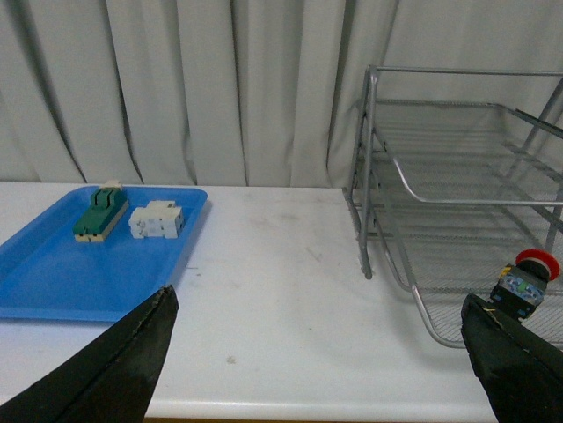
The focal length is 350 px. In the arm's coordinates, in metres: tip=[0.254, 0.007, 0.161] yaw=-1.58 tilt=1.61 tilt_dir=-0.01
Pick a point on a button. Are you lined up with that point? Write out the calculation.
Button: at (525, 287)
Spot straight below the gripper: below the picture
Gap right in the picture: about 0.214 m
Gap up in the picture: about 0.166 m
Picture right, in the arm's axes = (cos(yaw), sin(yaw)) = (cos(-1.58), sin(-1.58)) = (-0.009, -1.000)
Picture up, in the arm's axes = (-sin(yaw), cos(yaw)) = (1.000, -0.009)
Move = gap right * picture right + gap up * picture up = 0.214 * (-0.009, -1.000) + 0.166 * (1.000, -0.009) = (0.164, -0.215) m
Goal = tip + move = (0.254, 0.007) + (0.164, -0.215) = (0.418, -0.208) m
Distance to move = sqrt(0.164^2 + (-0.215)^2) = 0.270 m
Lined up (within 0.02 m)? 0.270 >= 0.02, so no
